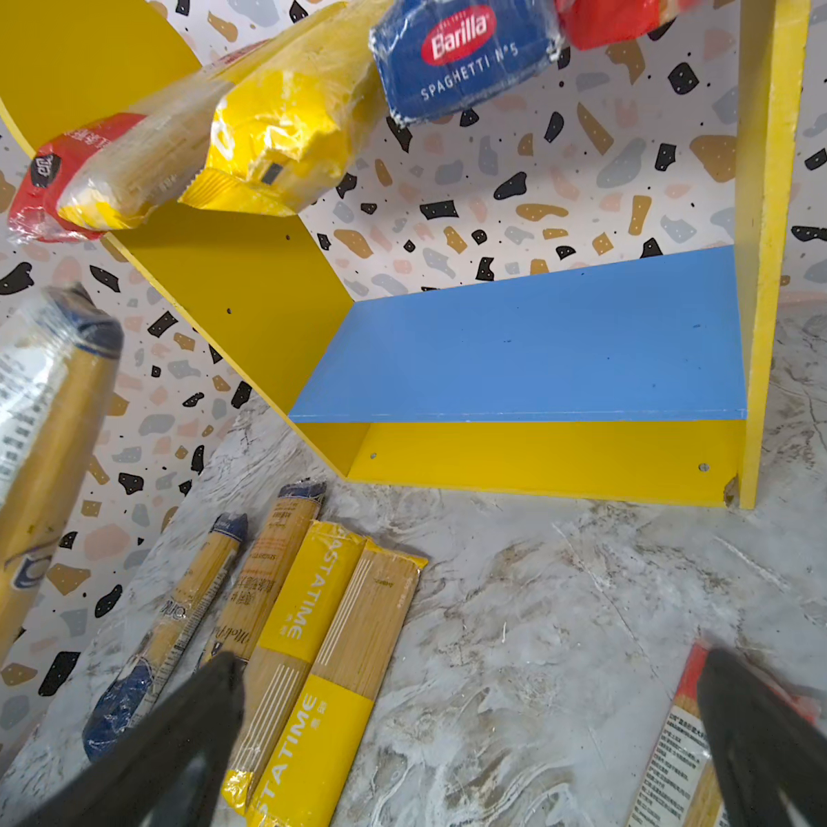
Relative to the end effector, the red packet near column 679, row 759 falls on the right.
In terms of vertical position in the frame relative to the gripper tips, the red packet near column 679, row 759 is further down.
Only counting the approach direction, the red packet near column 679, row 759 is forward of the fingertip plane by 12.9 centimeters.
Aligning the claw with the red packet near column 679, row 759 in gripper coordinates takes 15.2 centimeters right and 27.3 centimeters down.
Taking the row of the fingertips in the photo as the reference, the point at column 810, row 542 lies above it.
